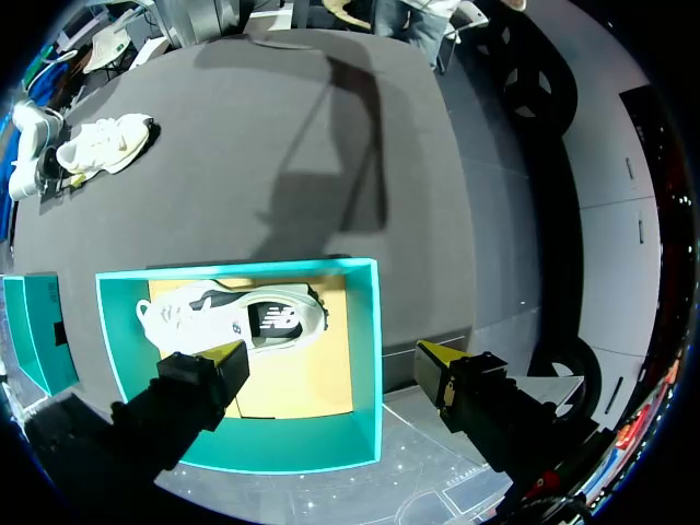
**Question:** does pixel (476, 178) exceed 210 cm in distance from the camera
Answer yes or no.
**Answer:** no

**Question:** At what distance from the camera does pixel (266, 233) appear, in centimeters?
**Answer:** 35.6 cm

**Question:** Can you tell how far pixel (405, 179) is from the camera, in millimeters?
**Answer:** 407 mm

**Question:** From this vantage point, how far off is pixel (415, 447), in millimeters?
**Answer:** 398 mm

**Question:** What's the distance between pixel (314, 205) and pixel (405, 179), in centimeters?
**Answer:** 17.8 cm

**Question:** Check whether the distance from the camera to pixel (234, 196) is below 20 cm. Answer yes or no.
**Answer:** no

